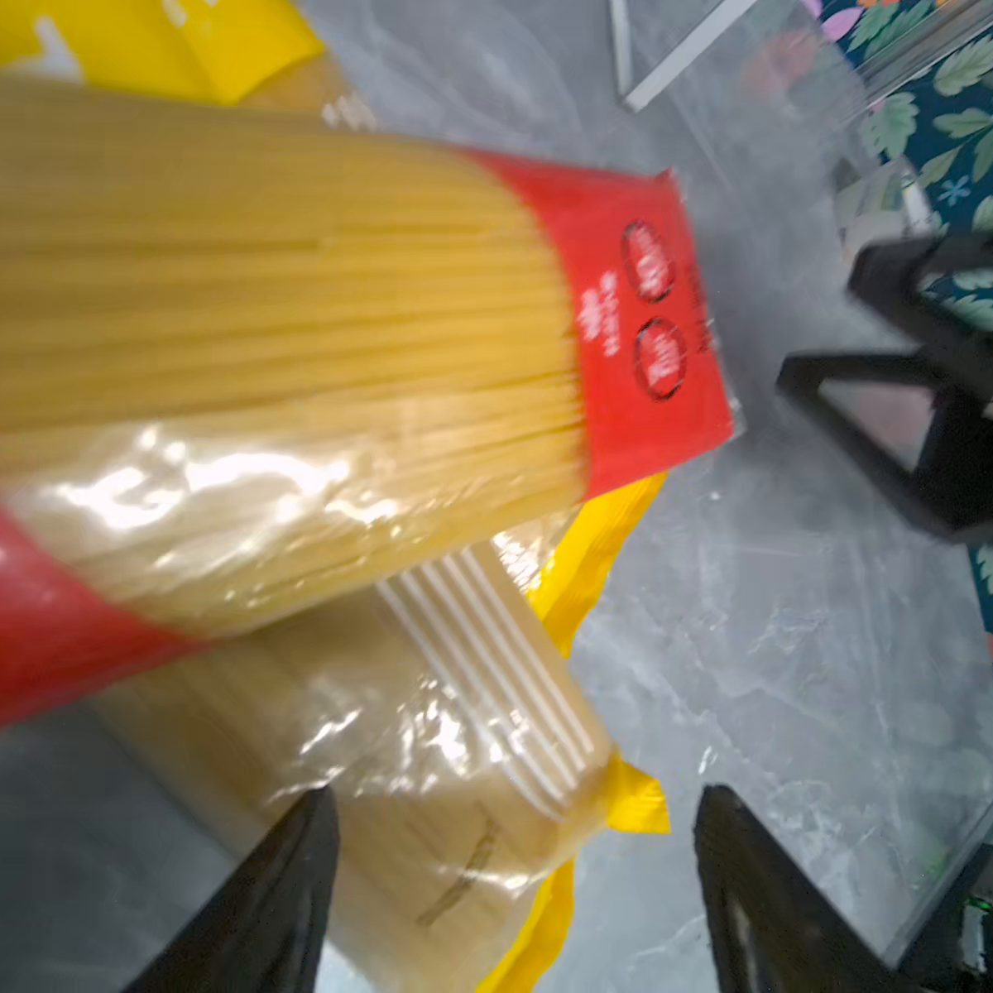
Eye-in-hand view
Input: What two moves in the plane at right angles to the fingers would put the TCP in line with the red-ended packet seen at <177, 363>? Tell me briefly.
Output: Roughly 4.9 cm to the left and 6.9 cm up.
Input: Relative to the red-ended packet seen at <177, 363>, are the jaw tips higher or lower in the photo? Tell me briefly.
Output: The jaw tips are lower in the photo.
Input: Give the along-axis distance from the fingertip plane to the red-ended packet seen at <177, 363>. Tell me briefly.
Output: About 1.9 cm, forward only.
